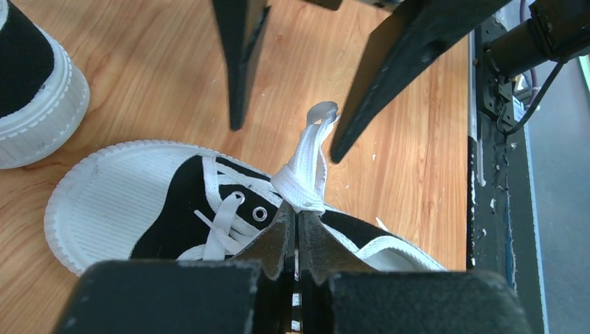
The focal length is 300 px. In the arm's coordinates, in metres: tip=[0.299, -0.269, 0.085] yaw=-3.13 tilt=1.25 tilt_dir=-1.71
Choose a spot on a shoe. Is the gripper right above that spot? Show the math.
Shoe: at (44, 85)
Where the gripper would land: (297, 205)
Offset right in the picture ~ -0.119 m
Offset up in the picture ~ 0.050 m
Picture right, in the arm's axes = (cos(yaw), sin(yaw)) = (cos(-3.13), sin(-3.13)) = (-1.000, -0.012)
Picture up, in the arm's axes = (-sin(yaw), cos(yaw)) = (0.012, -1.000)
Move = offset right * picture right + offset up * picture up = -0.119 * (-1.000, -0.012) + 0.050 * (0.012, -1.000) = (0.120, -0.049) m
Target = tip + move = (0.299, -0.269) + (0.120, -0.049) = (0.419, -0.318) m
Distance to move = sqrt(0.120**2 + (-0.049)**2) = 0.130 m
Lined up (within 0.02 m)? 0.130 >= 0.02, so no
